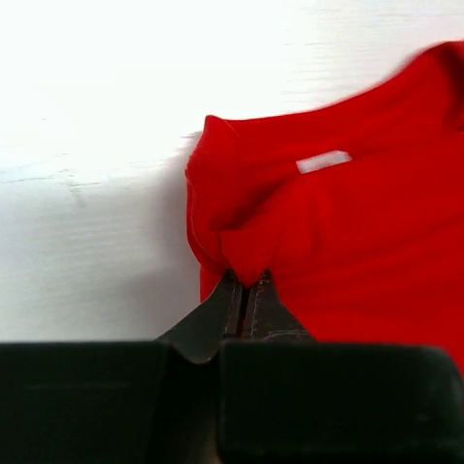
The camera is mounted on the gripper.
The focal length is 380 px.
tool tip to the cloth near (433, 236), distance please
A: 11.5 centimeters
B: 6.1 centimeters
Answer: A
